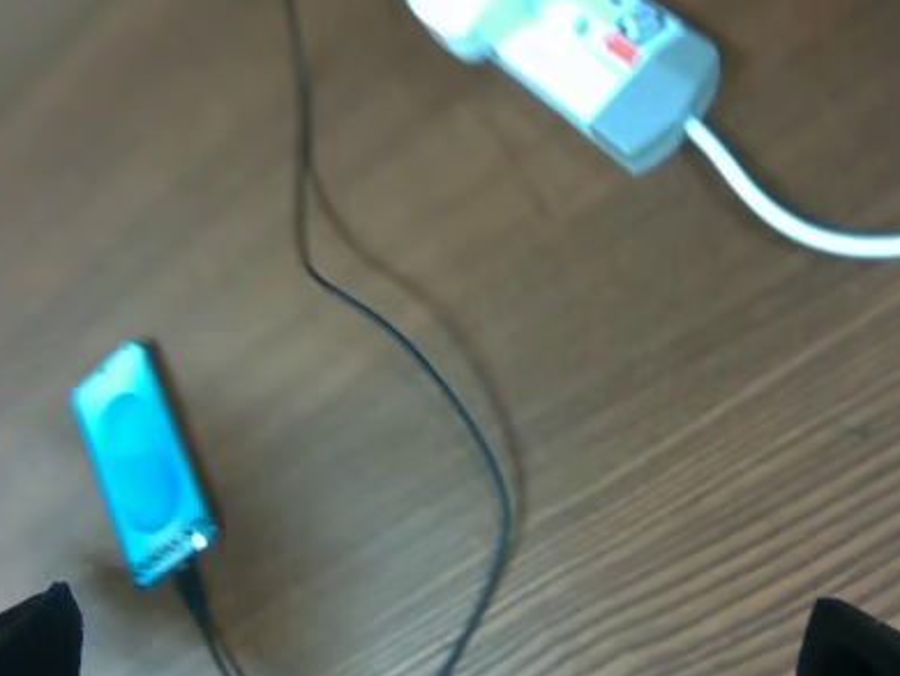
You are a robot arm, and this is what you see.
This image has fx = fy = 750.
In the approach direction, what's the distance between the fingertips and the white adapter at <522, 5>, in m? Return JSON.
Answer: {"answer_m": 0.352}
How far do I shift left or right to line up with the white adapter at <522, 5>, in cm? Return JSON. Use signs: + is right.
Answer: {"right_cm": 4.0}
